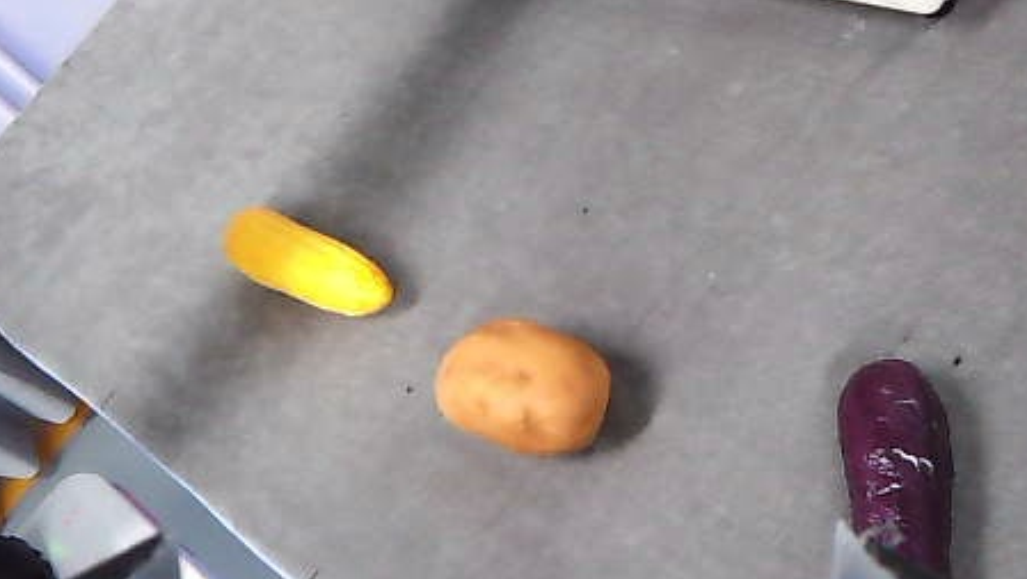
what's the camera-frame offset from the potato located at (518, 383) to the yellow vegetable located at (280, 252) (left/right, up/down, forward/back)? -> left by 14 cm, up by 7 cm and forward by 13 cm
Would you say the yellow vegetable is wider than 9 cm? -> no
Is the potato too wide to fit between gripper fingers that open to 3 cm? -> yes
